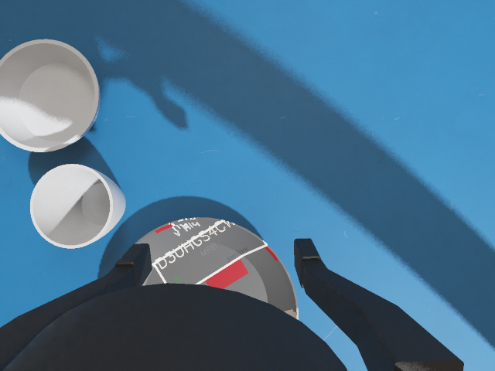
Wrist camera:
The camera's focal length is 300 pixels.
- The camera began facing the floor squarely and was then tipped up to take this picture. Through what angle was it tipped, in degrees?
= 2
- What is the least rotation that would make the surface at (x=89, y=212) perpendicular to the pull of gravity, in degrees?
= 0
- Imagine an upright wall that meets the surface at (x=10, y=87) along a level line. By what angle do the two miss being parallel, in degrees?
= 29
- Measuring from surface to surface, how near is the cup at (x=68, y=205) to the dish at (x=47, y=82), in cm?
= 2
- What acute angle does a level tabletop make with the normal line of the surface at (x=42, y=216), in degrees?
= 8
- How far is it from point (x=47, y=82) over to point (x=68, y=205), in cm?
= 10
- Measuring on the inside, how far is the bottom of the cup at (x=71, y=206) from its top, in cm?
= 4
